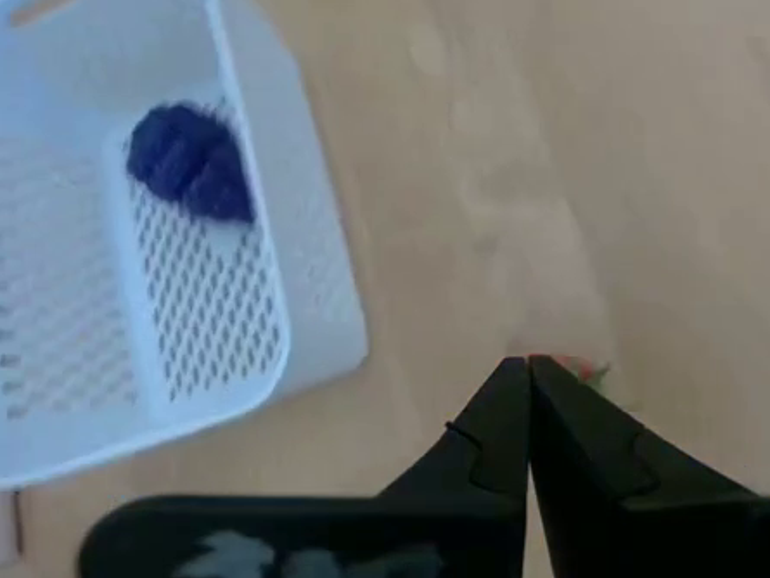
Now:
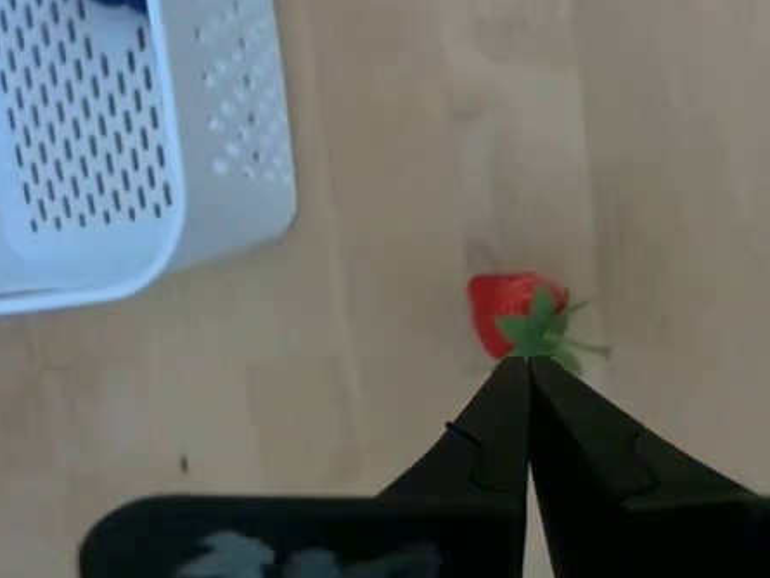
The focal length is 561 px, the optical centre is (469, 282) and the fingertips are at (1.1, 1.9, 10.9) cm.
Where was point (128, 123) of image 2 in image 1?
[239, 302]
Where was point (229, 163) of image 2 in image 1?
[317, 308]
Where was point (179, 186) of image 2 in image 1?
[284, 323]
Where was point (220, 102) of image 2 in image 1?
[306, 266]
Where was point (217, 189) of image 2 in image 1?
[310, 328]
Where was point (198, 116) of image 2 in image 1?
[294, 276]
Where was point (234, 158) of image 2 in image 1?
[320, 305]
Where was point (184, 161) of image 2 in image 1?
[287, 305]
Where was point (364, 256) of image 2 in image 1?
[424, 375]
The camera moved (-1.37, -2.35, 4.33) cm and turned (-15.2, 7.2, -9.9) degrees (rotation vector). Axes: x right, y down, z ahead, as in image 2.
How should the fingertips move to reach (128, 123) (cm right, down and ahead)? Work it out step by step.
Match in image 1: (239, 302)
Lens distortion: small
Without the rotation = (239, 302) rotated by (15.2, -7.2, 9.9) degrees = (155, 96)
Shift in x = 155 - 128 = 27 px
Pixels from centre = 155 - 469 = -314 px
Depth = (focal length · move right - pixels from centre · move ahead) / shift = (561 · (-1.37) - (-314) · 4.33) / 27 = (-768.57 - (-1359.62)) / 27 = 591.05 / 27 = 21.9 cm
Right of the camera ≈ -13.5 cm
Down from the camera ≈ -6.3 cm
From the fingertips = (right, down, depth) - fingertips = (-13.5, -6.3, 21.9) - (1.1, 1.9, 10.9) = (-14.6, -8.2, 11.0) cm
If I closed now, would that point be between the fingertips? no
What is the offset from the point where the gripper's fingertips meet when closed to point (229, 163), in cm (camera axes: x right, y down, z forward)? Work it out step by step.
Match in image 1: (317, 308)
Lens distortion: small
Without the rotation = (317, 308) rotated by (15.2, -7.2, 9.9) degrees = (243, 120)
Shift in y = 120 - 163 = -43 px
Pixels from centre = 120 - 282 = -162 px
Depth = (focal length · move down - pixels from centre · move ahead) / shift = (561 · (-2.35) - (-162) · 4.33) / (-43) = (-1318.35 - (-701.46)) / (-43) = -616.89 / (-43) = 14.3 cm
Right of the camera = (x - centre x) · depth / focal length = (229 - 469) · 14.3 / 561 = -6.1 cm
Down from the camera = (y - centre y) · depth / focal length = (163 - 282) · 14.3 / 561 = -3.0 cm
From the fingertips = (right, down, depth) - fingertips = (-6.1, -3.0, 14.3) - (1.1, 1.9, 10.9) = (-7.2, -4.9, 3.4) cm
If I closed now, would that point be between the fingertips? no
